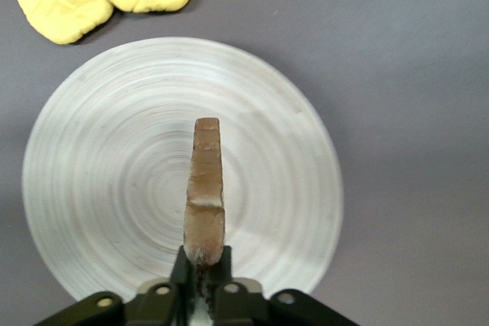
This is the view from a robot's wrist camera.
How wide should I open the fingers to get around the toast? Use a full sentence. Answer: The breadth of the toast is about 0.6 inches.
